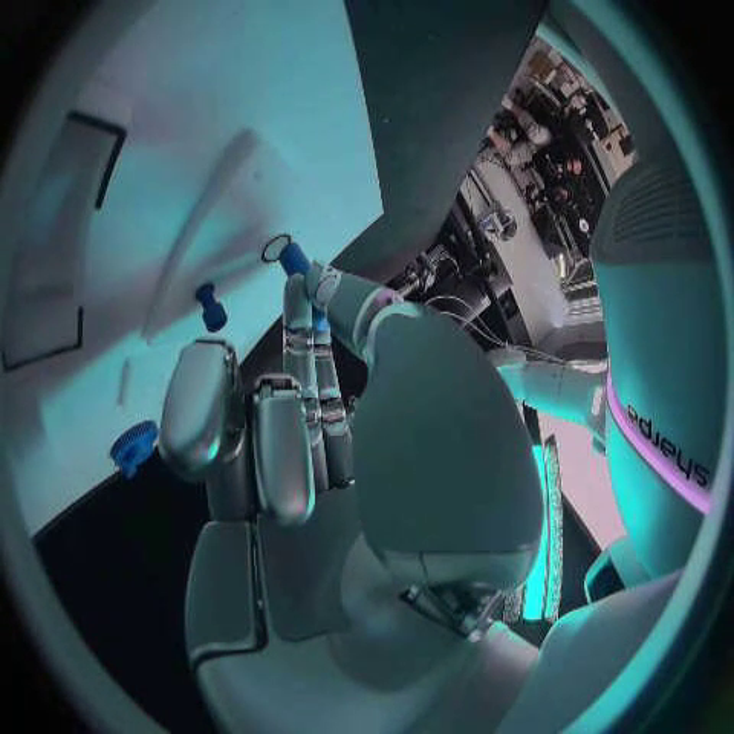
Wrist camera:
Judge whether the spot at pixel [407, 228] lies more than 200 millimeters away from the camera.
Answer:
yes
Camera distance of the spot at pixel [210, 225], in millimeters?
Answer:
roughly 69 millimeters
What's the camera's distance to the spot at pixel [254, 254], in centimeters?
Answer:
roughly 11 centimeters
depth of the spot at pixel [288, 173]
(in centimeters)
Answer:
roughly 8 centimeters
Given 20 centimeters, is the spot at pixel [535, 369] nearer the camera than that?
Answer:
no
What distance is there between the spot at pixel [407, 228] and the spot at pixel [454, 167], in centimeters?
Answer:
roughly 11 centimeters
